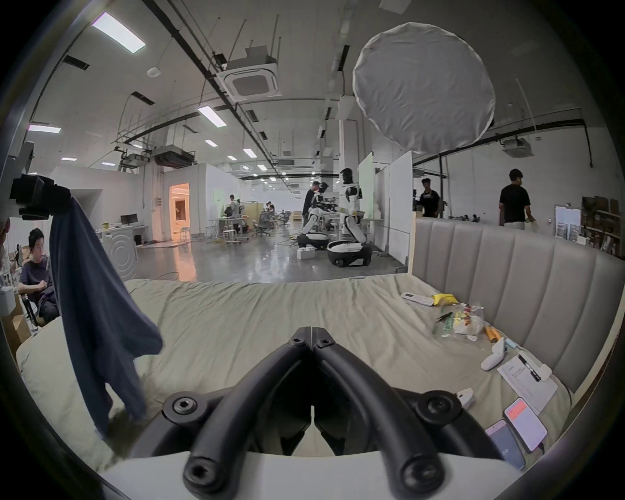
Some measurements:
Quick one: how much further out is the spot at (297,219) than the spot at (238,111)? 3.01 meters.
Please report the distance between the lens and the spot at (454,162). 4.83 meters.
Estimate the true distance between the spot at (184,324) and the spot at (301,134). 7.95 meters.
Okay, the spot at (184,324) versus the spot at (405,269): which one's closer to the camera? The spot at (184,324).
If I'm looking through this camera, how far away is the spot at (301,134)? 6.69 meters.
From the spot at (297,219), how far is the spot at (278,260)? 3.89 meters.
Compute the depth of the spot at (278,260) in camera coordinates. 3.45 meters.
